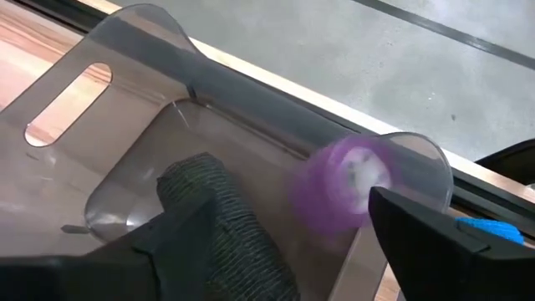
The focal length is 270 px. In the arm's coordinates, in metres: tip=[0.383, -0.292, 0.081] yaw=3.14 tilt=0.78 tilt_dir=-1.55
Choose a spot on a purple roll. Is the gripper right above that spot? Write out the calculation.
Purple roll: at (338, 184)
Spot straight below the gripper: (290, 229)
Gap right in the picture ≈ 0.023 m
Gap up in the picture ≈ 0.016 m
Picture right, in the arm's axes = (cos(yaw), sin(yaw)) = (cos(3.14), sin(3.14)) = (-1.000, 0.002)
Picture up, in the arm's axes = (-sin(yaw), cos(yaw)) = (-0.002, -1.000)
Move = gap right * picture right + gap up * picture up = 0.023 * (-1.000, 0.002) + 0.016 * (-0.002, -1.000) = (-0.023, -0.016) m
Target = tip + move = (0.383, -0.292) + (-0.023, -0.016) = (0.360, -0.308) m
Length of the move = sqrt((-0.023)^2 + (-0.016)^2) = 0.028 m
Lined up (within 0.02 m)? 0.028 >= 0.02, so no
